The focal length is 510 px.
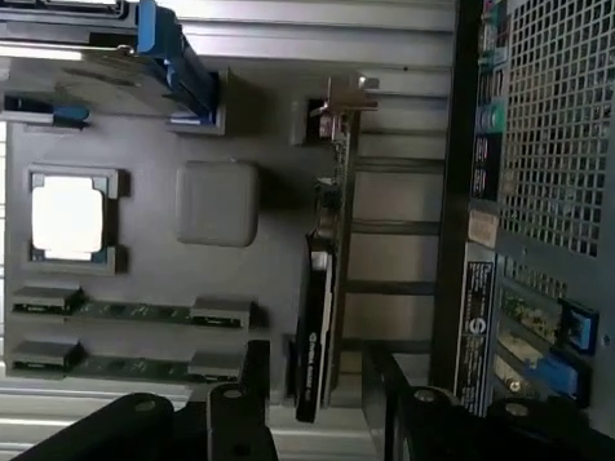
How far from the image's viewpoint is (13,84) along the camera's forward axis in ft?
0.725

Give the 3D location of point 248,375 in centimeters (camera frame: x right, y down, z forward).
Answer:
(-1.4, 3.4, 12.1)

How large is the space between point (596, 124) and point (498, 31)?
0.108m

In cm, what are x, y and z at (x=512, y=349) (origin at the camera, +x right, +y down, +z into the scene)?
(11.2, 6.5, 28.7)

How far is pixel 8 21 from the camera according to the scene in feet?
0.503

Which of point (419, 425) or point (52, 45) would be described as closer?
point (419, 425)

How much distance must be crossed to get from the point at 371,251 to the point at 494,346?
0.093m

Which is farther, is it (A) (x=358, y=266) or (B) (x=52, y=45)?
(A) (x=358, y=266)

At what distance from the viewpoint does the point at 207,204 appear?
0.175 meters

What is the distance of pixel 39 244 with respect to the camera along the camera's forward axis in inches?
11.66

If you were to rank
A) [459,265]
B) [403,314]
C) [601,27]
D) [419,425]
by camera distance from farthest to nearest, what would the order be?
1. [403,314]
2. [459,265]
3. [601,27]
4. [419,425]

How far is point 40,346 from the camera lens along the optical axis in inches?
12.15

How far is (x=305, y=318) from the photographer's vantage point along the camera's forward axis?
25.0cm

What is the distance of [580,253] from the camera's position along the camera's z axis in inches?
7.76

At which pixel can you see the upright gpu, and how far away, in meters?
(322, 287), 0.246 meters

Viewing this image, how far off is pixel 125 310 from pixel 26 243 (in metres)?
0.073

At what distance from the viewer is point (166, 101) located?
233 mm

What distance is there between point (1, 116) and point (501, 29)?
272 mm
